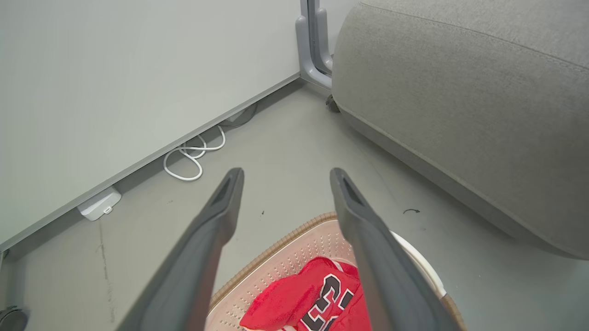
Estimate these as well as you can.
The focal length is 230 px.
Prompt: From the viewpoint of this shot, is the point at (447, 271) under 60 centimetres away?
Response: Yes.

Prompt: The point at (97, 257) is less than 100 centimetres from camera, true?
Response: Yes.

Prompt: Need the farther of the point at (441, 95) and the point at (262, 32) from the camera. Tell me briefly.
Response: The point at (262, 32) is further.

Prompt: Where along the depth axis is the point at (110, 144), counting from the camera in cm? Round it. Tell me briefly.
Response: The depth is 51 centimetres.

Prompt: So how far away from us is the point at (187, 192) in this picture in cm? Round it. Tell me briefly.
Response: About 59 centimetres from the camera.

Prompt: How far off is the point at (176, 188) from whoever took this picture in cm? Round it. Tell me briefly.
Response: About 61 centimetres.

